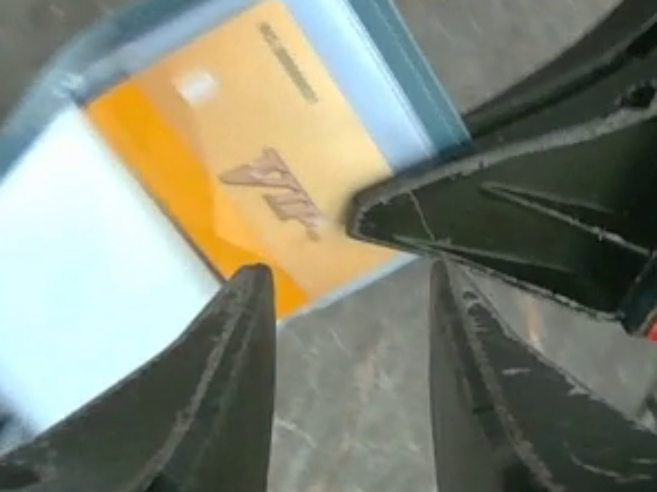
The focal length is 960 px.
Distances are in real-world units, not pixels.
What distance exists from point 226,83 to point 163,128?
0.019 m

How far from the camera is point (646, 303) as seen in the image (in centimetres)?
25.4

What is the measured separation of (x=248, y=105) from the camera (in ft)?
0.760

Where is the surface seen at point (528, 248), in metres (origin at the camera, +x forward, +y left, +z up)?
(0.262, -0.055, 0.000)

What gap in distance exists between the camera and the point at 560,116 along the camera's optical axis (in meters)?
0.241

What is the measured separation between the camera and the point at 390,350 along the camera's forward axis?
1.313 ft

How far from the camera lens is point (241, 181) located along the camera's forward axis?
0.800 feet

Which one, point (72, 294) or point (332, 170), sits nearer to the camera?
point (72, 294)

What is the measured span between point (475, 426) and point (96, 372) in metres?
0.146

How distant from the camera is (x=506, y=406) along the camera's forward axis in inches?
3.59

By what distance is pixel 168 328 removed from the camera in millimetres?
238

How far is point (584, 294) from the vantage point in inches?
10.48

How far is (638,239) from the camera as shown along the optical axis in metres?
0.255

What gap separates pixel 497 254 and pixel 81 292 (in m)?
0.111

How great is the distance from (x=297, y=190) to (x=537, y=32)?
0.321 m

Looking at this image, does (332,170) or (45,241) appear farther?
(332,170)

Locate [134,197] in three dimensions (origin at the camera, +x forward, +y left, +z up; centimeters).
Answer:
(23.0, 4.6, 1.2)

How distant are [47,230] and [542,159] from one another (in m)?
0.122

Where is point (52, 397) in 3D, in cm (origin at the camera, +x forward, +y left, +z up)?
(20.9, 5.8, -3.2)

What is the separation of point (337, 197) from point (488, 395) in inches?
6.28
